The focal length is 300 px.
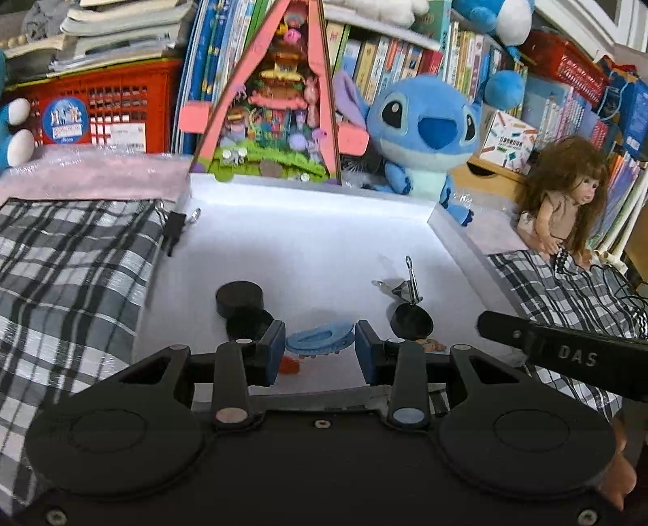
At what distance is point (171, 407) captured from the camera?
5.7cm

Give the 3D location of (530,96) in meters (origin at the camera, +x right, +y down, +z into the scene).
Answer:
(0.410, -0.311, 0.427)

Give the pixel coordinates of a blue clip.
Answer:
(317,342)

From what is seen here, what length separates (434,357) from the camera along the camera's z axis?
91 millimetres

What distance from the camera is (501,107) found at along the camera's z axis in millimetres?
410

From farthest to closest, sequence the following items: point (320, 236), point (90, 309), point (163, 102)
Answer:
1. point (163, 102)
2. point (320, 236)
3. point (90, 309)

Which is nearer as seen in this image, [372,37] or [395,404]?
[395,404]

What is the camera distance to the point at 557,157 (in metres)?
0.38

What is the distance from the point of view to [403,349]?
93 mm

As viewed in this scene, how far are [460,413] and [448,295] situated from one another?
0.24m

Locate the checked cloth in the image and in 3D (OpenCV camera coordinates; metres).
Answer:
[73,258], at (-0.211, 0.004, 0.193)

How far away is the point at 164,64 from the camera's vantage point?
283 mm

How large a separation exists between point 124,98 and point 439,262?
45.7 centimetres

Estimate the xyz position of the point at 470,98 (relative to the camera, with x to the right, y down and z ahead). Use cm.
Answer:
(26.7, -28.1, 44.4)

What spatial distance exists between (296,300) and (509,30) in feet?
1.90

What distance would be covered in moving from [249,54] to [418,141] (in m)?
0.21

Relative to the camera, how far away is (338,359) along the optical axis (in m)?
0.20

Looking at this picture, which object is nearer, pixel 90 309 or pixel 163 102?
pixel 90 309

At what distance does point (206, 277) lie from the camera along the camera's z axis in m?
0.22
